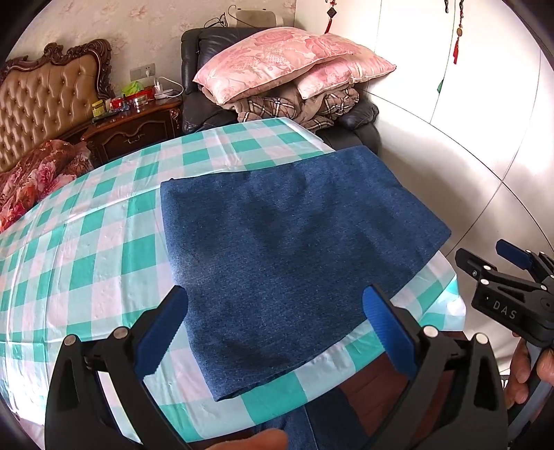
Work out which of the spot at (136, 314) and the spot at (241, 65) is closer to the camera. Answer: The spot at (136, 314) is closer.
does the blue denim pants near (287, 248) sit closer to the lens than the spot at (410, 97) does
(yes/no) Answer: yes
What distance separates the spot at (382, 262) from the camera? A rough figure will do. Answer: Its depth is about 8in.
Estimate how far the spot at (241, 65) lies from the blue denim pants near (287, 248) in the physical scene. A rough figure will do. Answer: Roughly 28in in a straight line.
The spot at (261, 124) — depth? A rough figure will do. Answer: Around 21in.
